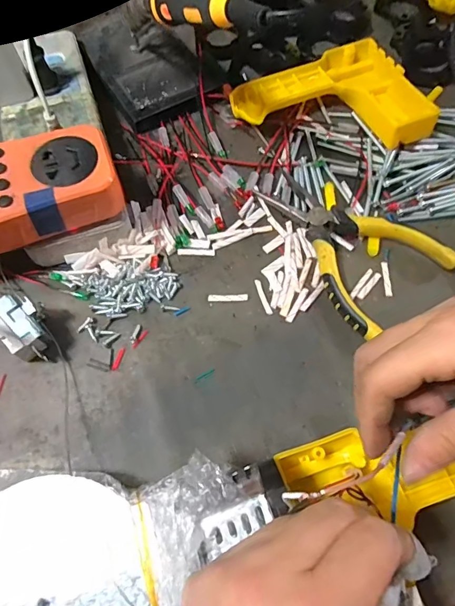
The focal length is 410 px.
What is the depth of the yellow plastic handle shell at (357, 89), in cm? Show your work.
Opposite edges: (230, 93), (434, 129)
True size ≈ 18.4 cm
Size in the image = √((434 - 230)² + (129 - 93)²) = 207 px
Depth = focal length · true size / size in the image = 410 · 18.4 / 207 = 36.4 cm
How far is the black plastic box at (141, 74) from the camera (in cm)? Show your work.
Opposite edges: (116, 11), (190, 112)
True size ≈ 11.6 cm
Size in the image = √((190 - 116)² + (112 - 11)²) = 125 px
Depth = focal length · true size / size in the image = 410 · 11.6 / 125 = 38.0 cm
